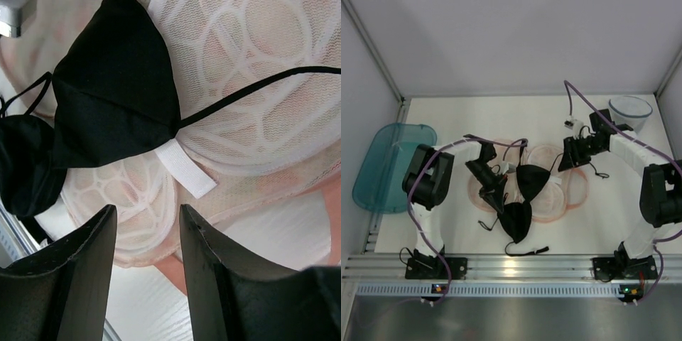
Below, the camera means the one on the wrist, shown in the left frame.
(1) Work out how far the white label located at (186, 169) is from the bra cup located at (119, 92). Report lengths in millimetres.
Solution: ~73mm
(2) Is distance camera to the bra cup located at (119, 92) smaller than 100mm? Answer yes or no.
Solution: No
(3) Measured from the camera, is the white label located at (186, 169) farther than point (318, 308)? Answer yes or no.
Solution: Yes
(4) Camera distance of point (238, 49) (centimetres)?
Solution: 18.8cm.
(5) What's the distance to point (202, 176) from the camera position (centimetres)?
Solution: Somewhere near 20.4cm.
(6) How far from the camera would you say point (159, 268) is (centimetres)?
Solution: Looks like 27.5cm.
